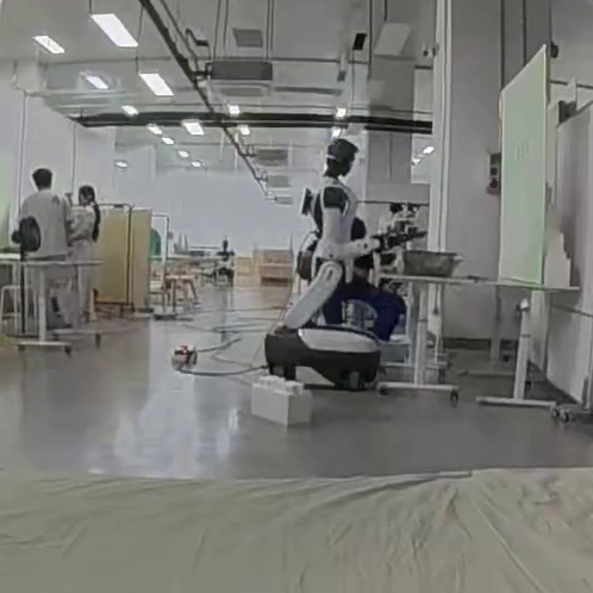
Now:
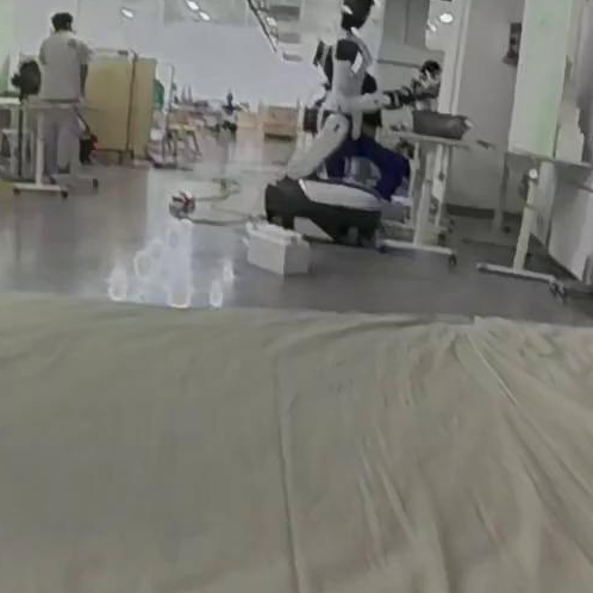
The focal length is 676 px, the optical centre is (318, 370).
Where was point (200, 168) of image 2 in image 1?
[200, 318]
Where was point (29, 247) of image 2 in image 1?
[35, 404]
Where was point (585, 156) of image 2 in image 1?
[573, 280]
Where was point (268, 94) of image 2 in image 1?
[262, 239]
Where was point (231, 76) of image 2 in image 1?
[225, 223]
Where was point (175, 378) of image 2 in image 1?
[188, 558]
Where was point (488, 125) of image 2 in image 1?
[477, 259]
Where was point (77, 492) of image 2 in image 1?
out of view
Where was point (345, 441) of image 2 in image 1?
out of view
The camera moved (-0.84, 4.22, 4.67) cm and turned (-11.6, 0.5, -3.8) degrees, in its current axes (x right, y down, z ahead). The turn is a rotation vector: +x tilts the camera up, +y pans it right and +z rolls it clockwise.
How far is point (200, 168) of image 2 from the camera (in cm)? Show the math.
Same point in image 1: (200, 318)
Lens distortion: too large to triangulate
Estimated depth ≈ 619.0 cm
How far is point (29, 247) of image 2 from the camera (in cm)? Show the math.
Same point in image 1: (35, 404)
Lens distortion: too large to triangulate
Estimated depth ≈ 350.9 cm
